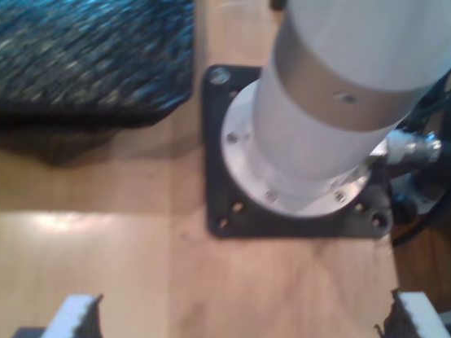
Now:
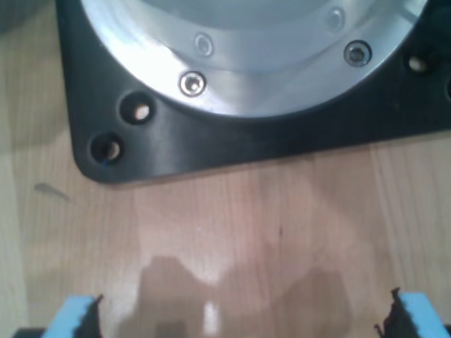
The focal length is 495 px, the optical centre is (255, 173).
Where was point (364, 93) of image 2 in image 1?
[341, 214]
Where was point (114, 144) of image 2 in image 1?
[224, 219]
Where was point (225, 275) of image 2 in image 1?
[270, 290]
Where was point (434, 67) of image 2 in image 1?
[366, 208]
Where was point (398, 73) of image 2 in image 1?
[353, 208]
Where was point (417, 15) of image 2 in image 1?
[363, 185]
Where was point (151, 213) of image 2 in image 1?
[237, 255]
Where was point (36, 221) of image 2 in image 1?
[178, 252]
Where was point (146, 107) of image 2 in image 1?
[241, 205]
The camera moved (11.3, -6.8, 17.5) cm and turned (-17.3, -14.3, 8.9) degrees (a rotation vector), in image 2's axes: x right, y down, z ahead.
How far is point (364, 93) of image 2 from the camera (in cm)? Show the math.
Same point in image 1: (341, 214)
Lens distortion: small
Without the rotation = (341, 214) rotated by (17.3, 14.3, -8.9) degrees = (475, 34)
Disparity in x = 475 - 364 = 111 px
Pixels from centre = 475 - 255 = 220 px
Depth = (focal length · move right - pixels from centre · move ahead) / disparity = (495 · 11.3 - 220 · 17.5) / 111 = (5593.5 - 3850) / 111 = 1743.5 / 111 = 15.7 cm
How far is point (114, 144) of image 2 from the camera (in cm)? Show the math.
Same point in image 1: (224, 219)
Lens distortion: small
Without the rotation = (224, 219) rotated by (17.3, 14.3, -8.9) degrees = (345, 62)
Disparity in x = 345 - 114 = 231 px
Pixels from centre = 345 - 255 = 90 px
Depth = (focal length · move right - pixels from centre · move ahead) / disparity = (495 · 11.3 - 90 · 17.5) / 231 = (5593.5 - 1575) / 231 = 4018.5 / 231 = 17.4 cm
